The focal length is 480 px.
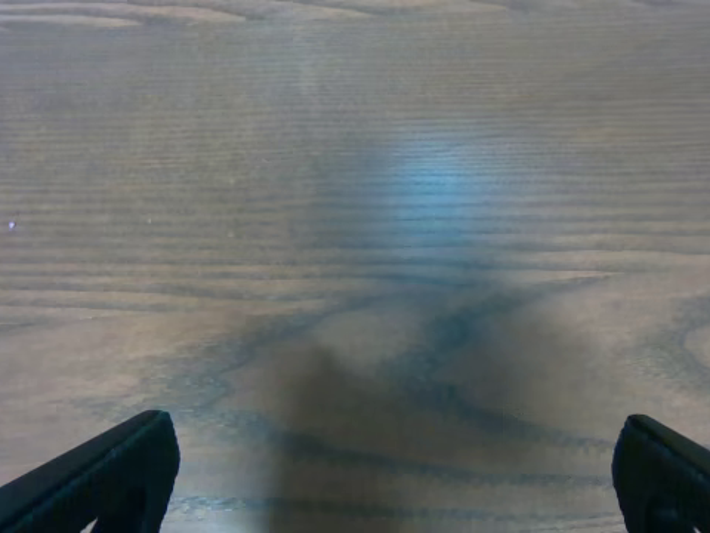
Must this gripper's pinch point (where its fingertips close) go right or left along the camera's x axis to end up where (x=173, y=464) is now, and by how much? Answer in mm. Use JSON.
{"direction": "left", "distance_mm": 43}

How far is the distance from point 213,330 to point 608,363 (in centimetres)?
16.9

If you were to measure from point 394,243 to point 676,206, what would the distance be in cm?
14.3

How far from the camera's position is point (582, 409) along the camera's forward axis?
0.190 meters

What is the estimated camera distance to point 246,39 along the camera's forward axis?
11.00 inches

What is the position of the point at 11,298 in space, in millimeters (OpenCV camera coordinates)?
(-149, 14, 219)

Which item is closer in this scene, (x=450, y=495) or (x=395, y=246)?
(x=450, y=495)

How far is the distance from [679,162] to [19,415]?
0.324m

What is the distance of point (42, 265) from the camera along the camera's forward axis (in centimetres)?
22.5

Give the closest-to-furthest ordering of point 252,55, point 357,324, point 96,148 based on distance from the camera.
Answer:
point 357,324 < point 96,148 < point 252,55

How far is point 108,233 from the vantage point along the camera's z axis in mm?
230

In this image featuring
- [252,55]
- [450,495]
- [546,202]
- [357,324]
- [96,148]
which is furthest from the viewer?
[252,55]

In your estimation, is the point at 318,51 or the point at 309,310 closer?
the point at 309,310

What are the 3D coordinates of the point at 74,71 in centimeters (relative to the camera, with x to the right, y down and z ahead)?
(-15.2, -10.6, 27.2)

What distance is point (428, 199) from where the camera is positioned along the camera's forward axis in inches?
9.14

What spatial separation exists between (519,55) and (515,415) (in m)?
0.201

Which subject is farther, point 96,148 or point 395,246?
point 96,148

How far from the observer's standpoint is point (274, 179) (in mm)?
239

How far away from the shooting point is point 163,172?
24.3 cm

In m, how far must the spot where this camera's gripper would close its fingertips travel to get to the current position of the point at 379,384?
0.104

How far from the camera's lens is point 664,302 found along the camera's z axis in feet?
0.676

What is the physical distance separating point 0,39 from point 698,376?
39.8 centimetres

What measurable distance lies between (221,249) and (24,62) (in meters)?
0.167

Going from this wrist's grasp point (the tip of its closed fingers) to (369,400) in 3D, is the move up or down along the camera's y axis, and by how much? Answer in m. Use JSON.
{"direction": "down", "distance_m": 0.021}

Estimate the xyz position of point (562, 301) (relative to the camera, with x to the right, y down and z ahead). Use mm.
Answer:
(93, 16, 208)

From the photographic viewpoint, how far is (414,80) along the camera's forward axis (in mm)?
263

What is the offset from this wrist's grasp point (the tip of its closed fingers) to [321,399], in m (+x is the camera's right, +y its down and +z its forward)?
(-0.019, 0.020, 0.101)
